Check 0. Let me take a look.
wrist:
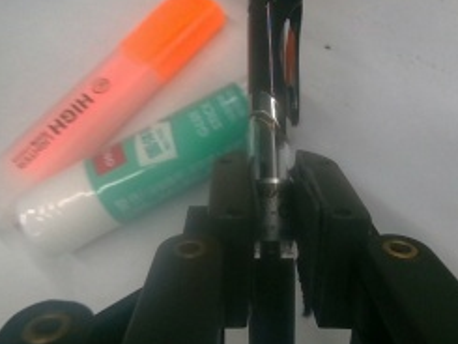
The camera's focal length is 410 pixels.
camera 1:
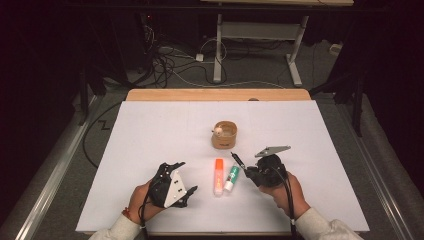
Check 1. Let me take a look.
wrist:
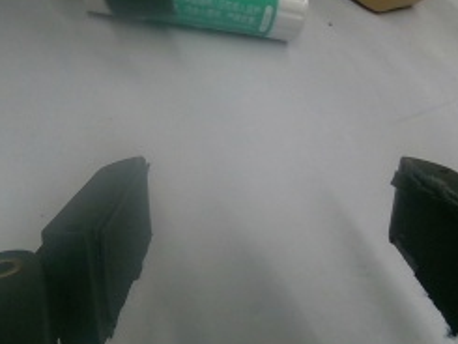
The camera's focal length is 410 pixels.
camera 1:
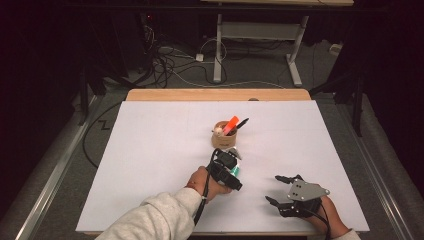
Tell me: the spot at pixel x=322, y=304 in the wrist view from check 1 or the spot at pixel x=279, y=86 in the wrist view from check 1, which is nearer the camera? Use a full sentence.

Depth-wise, of the spot at pixel x=322, y=304 in the wrist view from check 1 and the spot at pixel x=279, y=86 in the wrist view from check 1, the nearer is the spot at pixel x=322, y=304 in the wrist view from check 1.

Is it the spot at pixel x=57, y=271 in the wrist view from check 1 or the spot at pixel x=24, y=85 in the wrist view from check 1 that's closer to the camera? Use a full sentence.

Weighing the spot at pixel x=57, y=271 in the wrist view from check 1 against the spot at pixel x=24, y=85 in the wrist view from check 1 for camera distance, the nearer is the spot at pixel x=57, y=271 in the wrist view from check 1.

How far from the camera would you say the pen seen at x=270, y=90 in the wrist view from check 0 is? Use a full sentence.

Judging by eye, the pen seen at x=270, y=90 in the wrist view from check 0 is 10.7 cm from the camera.

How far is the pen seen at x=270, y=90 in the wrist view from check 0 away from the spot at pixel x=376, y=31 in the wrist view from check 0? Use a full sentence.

The estimated distance from the spot at pixel x=376, y=31 in the wrist view from check 0 to the pen seen at x=270, y=90 in the wrist view from check 0 is 8.3 cm.

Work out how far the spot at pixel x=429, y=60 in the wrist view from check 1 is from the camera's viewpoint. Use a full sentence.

The distance from the camera to the spot at pixel x=429, y=60 in the wrist view from check 1 is 22.9 cm.

